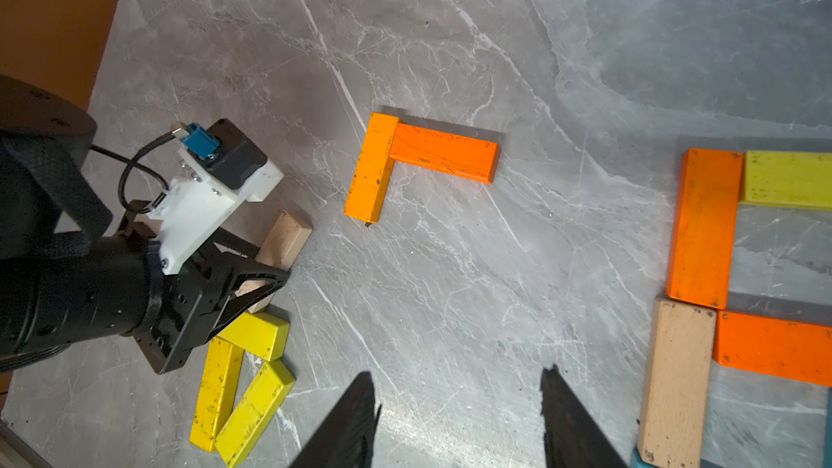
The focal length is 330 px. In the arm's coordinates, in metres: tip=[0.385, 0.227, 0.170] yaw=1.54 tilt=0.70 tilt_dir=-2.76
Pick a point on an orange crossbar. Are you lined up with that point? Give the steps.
Orange crossbar: pixel (444, 152)
Going straight down, the gripper lands at: (530, 315)
Gap right in the image ≈ -0.064 m
Gap up in the image ≈ 0.117 m
Image right, in the arm's axes = (cos(yaw), sin(yaw)) = (cos(1.54), sin(1.54)) = (0.031, 1.000)
Image up, in the arm's axes = (-sin(yaw), cos(yaw)) = (-1.000, 0.031)
Move = gap right × image right + gap up × image up = -0.064 × (0.031, 1.000) + 0.117 × (-1.000, 0.031) = (-0.119, -0.060) m
Target = tip + move = (0.385, 0.227) + (-0.119, -0.060) = (0.266, 0.167) m
Length of the move = √((-0.119)² + (-0.060)²) = 0.133 m
Lined up (within 0.02 m)? 0.133 ≥ 0.02, so no
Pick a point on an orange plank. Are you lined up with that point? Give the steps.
Orange plank: pixel (781, 345)
Going straight down, the gripper lands at: (530, 315)
Gap right in the image ≈ 0.139 m
Gap up in the image ≈ -0.006 m
Image right, in the arm's axes = (cos(yaw), sin(yaw)) = (cos(1.54), sin(1.54)) = (0.031, 1.000)
Image up, in the arm's axes = (-sin(yaw), cos(yaw)) = (-1.000, 0.031)
Move = gap right × image right + gap up × image up = 0.139 × (0.031, 1.000) + (-0.006) × (-1.000, 0.031) = (0.010, 0.139) m
Target = tip + move = (0.385, 0.227) + (0.010, 0.139) = (0.395, 0.366) m
Length of the move = √(0.010² + 0.139²) = 0.139 m
Lined up (within 0.02 m)? 0.139 ≥ 0.02, so no
